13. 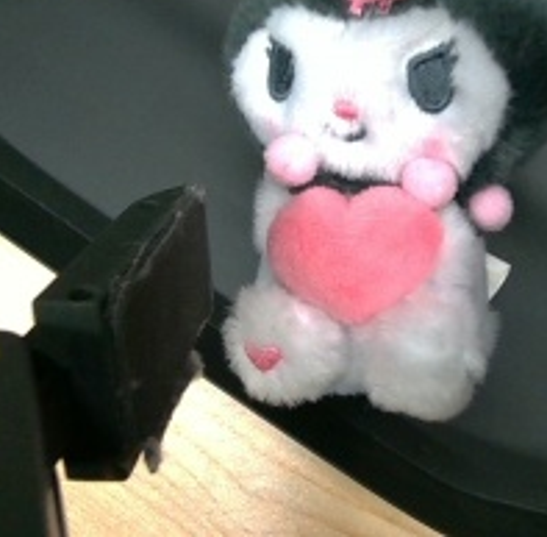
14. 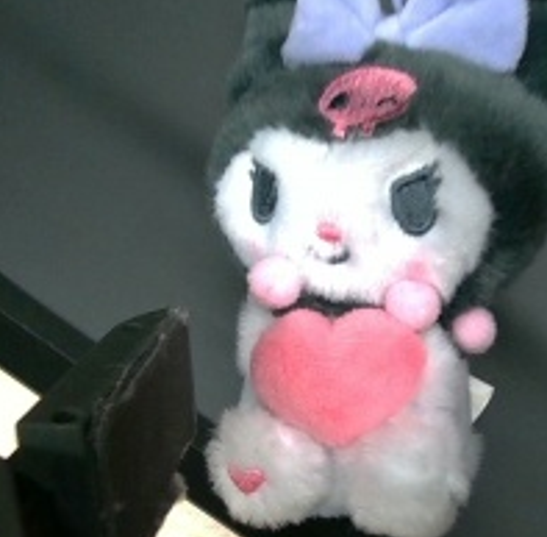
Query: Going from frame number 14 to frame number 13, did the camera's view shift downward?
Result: yes
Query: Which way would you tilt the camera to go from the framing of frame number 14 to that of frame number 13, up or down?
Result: down
